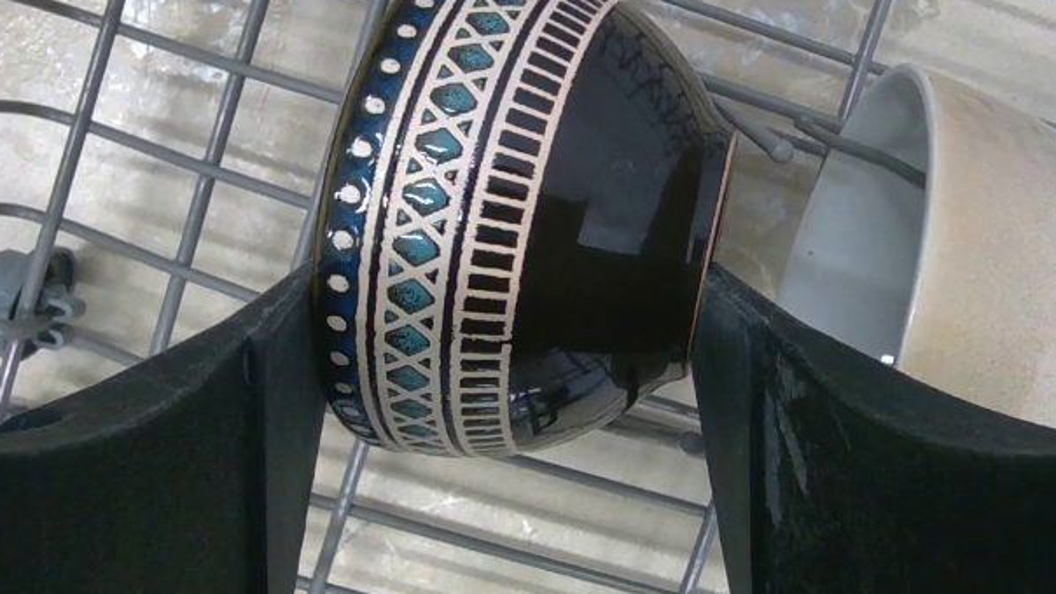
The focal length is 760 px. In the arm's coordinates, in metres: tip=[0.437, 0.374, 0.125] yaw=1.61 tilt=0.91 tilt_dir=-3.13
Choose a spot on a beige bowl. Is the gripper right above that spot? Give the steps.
Beige bowl: at (1025, 257)
Spot straight below the gripper: (513, 278)
Offset right in the image ~ 0.081 m
Offset up in the image ~ 0.006 m
Image right, in the arm's axes = (cos(yaw), sin(yaw)) = (cos(1.61), sin(1.61)) = (-0.039, 0.999)
Image up, in the arm's axes = (-sin(yaw), cos(yaw)) = (-0.999, -0.039)
Move = offset right * image right + offset up * image up = 0.081 * (-0.039, 0.999) + 0.006 * (-0.999, -0.039) = (-0.009, 0.081) m
Goal = tip + move = (0.437, 0.374) + (-0.009, 0.081) = (0.428, 0.455) m
Length of the move = sqrt((-0.009)**2 + 0.081**2) = 0.081 m
Lined up (within 0.02 m)? 0.081 >= 0.02, so no
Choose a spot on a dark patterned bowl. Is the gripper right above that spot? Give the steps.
Dark patterned bowl: at (518, 224)
Spot straight below the gripper: (513, 278)
Offset right in the image ~ 0.000 m
Offset up in the image ~ 0.012 m
Image right, in the arm's axes = (cos(yaw), sin(yaw)) = (cos(1.61), sin(1.61)) = (-0.039, 0.999)
Image up, in the arm's axes = (-sin(yaw), cos(yaw)) = (-0.999, -0.039)
Move = offset right * image right + offset up * image up = 0.000 * (-0.039, 0.999) + 0.012 * (-0.999, -0.039) = (-0.012, 0.000) m
Goal = tip + move = (0.437, 0.374) + (-0.012, 0.000) = (0.425, 0.374) m
Length of the move = sqrt((-0.012)**2 + 0.000**2) = 0.012 m
Lined up (within 0.02 m)? 0.012 < 0.02, so yes
